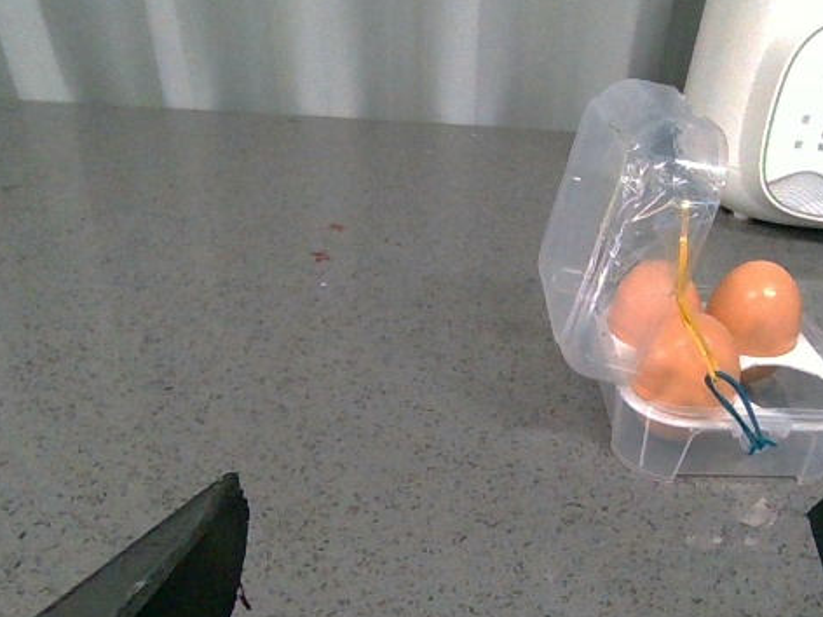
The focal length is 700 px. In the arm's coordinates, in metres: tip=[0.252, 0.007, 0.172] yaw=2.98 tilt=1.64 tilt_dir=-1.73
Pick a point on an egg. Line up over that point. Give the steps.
Egg: pixel (640, 307)
Going straight down, the gripper lands: below the image
Gap right in the image ≈ 0.051 m
Gap up in the image ≈ 0.138 m
Image right, in the arm's axes = (cos(yaw), sin(yaw)) = (cos(2.98), sin(2.98)) = (-0.987, 0.161)
Image up, in the arm's axes = (-sin(yaw), cos(yaw)) = (-0.161, -0.987)
Move = gap right × image right + gap up × image up = 0.051 × (-0.987, 0.161) + 0.138 × (-0.161, -0.987) = (-0.073, -0.128) m
New position = tip + move = (0.252, 0.007) + (-0.073, -0.128) = (0.179, -0.121) m
Length of the move = √((-0.073)² + (-0.128)²) = 0.147 m
Lined up before moving (within 0.02 m)? 0.147 ≥ 0.02, so no
